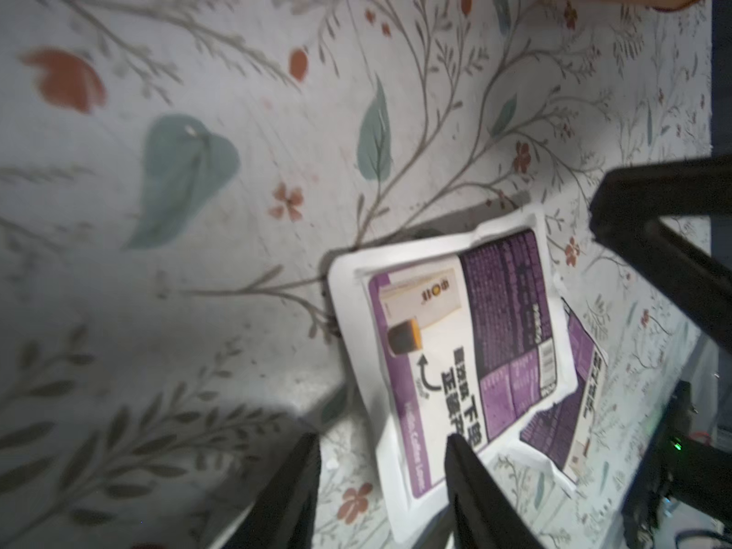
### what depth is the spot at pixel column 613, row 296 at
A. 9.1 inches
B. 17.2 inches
A

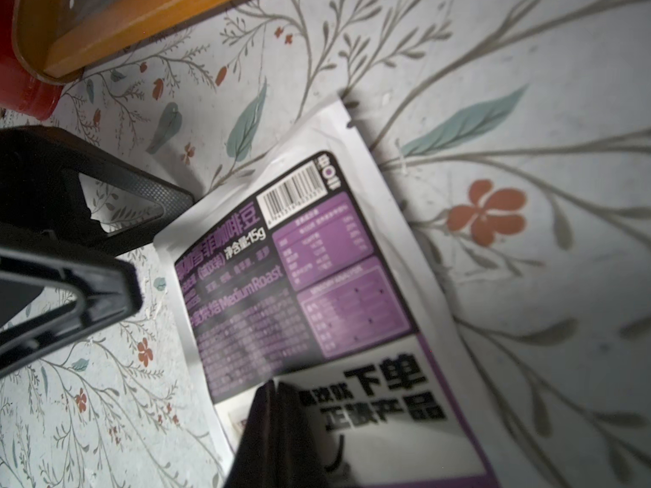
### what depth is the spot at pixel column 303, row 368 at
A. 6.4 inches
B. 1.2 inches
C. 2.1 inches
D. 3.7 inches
D

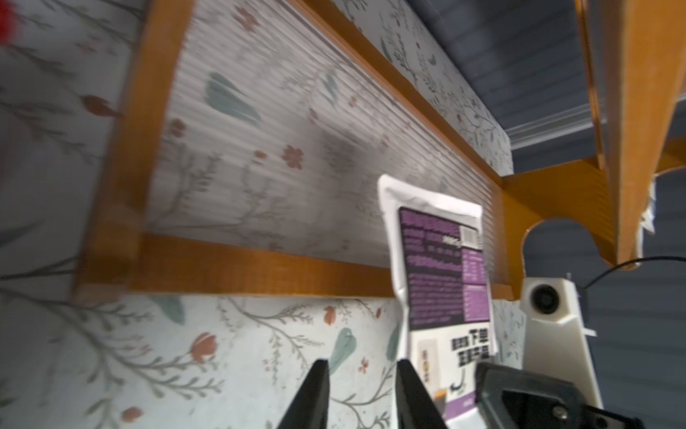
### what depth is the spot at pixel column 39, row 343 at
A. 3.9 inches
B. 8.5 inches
A

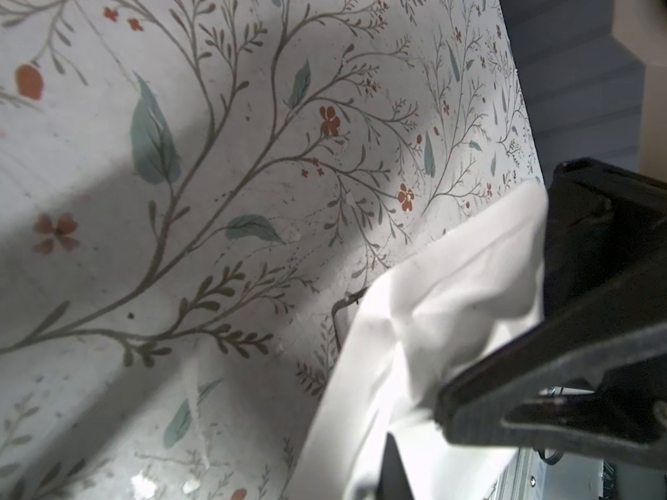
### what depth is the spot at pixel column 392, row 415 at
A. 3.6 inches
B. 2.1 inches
A

